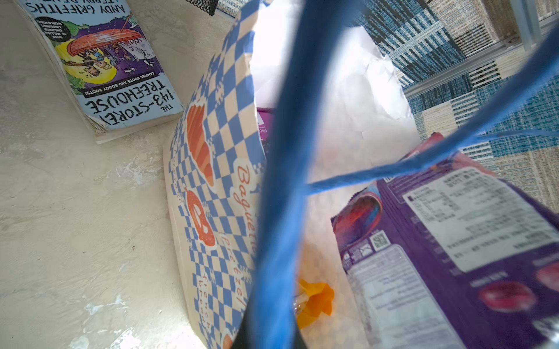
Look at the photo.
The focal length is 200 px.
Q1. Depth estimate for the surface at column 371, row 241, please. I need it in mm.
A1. Its depth is about 131 millimeters.

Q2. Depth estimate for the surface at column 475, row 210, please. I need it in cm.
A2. Approximately 10.4 centimeters.

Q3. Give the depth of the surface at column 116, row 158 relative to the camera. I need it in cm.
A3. About 28.4 centimeters from the camera.

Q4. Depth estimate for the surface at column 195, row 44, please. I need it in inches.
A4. Its depth is about 15.4 inches.

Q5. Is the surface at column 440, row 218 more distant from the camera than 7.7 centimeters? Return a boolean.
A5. true

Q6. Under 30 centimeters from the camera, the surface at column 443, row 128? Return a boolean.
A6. false

